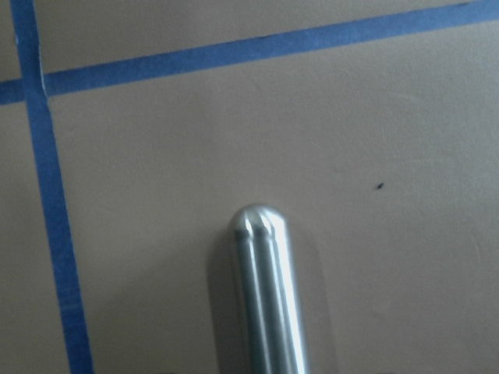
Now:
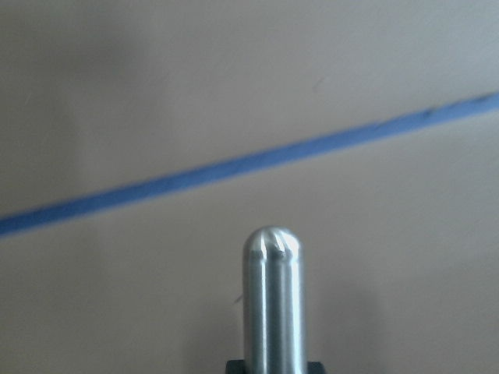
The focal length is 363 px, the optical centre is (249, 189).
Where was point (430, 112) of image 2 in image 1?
out of view
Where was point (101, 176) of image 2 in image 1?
[219, 24]
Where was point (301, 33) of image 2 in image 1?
out of view
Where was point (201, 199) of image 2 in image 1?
[341, 63]
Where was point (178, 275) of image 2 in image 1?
[307, 154]
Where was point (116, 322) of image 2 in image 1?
[230, 203]
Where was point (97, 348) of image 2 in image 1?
[205, 232]
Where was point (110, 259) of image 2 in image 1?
[225, 127]
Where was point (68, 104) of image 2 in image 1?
out of view
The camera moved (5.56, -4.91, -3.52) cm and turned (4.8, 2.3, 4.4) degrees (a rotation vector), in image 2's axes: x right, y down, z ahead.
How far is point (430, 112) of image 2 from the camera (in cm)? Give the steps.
In image 1: out of view, so can't triangulate
Estimated depth: about 21.0 cm
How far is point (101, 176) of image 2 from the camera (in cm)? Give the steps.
In image 1: (219, 24)
Lens distortion: small
Without the rotation = (219, 24) rotated by (-4.8, -2.3, -4.4) degrees = (194, 62)
Disparity in y = 62 - 176 = -114 px
Pixels from centre = 62 - 189 = -127 px
Depth = (focal length * move down - pixels from centre * move ahead) / disparity = (363 * (-4.91) - (-127) * (-3.52)) / (-114) = (-1782.33 - 447.04) / (-114) = -2229.37 / (-114) = 19.6 cm
